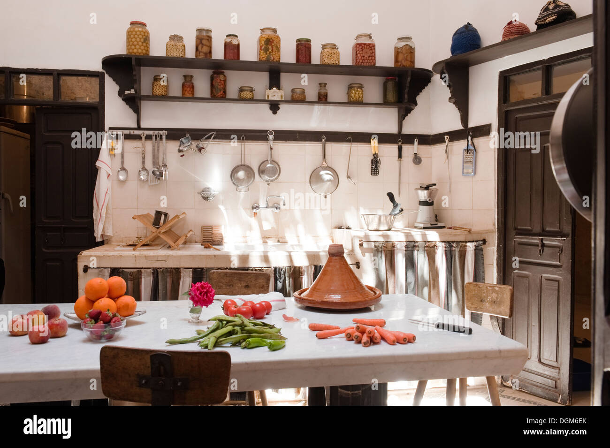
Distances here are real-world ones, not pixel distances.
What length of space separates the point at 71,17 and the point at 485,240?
3903 mm

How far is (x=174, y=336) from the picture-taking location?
1778mm

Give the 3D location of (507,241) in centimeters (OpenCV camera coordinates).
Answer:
(156, 13, 373)

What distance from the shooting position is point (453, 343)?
170 cm

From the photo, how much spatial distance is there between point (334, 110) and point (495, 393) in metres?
3.00

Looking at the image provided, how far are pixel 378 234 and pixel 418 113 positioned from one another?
1.55m

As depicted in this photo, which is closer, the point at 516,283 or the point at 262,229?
the point at 516,283

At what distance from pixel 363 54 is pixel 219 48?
1.29 meters

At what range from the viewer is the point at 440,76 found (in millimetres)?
4379

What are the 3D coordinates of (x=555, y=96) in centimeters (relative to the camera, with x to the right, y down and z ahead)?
(172, -88, 332)

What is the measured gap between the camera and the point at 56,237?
13.8ft

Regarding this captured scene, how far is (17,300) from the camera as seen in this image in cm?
480

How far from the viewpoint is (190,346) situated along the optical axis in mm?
1657

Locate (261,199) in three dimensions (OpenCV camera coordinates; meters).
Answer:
(-0.40, -0.22, 4.36)

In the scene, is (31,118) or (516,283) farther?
(31,118)

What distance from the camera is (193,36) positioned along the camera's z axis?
14.0 feet

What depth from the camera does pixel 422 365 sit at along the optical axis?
1612 mm

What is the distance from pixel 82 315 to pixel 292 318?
0.83 m

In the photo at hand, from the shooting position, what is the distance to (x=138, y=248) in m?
3.75

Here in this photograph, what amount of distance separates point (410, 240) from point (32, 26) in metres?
3.59
